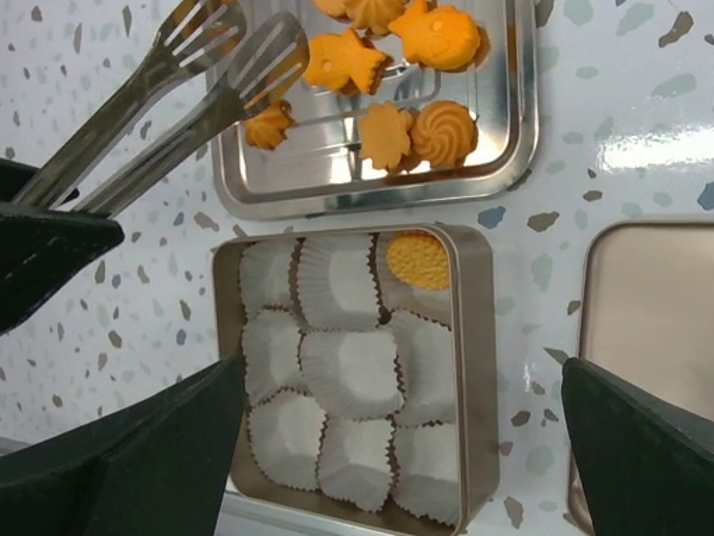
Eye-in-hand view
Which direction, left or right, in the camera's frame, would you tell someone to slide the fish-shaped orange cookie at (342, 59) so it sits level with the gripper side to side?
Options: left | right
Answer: right
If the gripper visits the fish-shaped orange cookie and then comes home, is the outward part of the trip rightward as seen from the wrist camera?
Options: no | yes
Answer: no
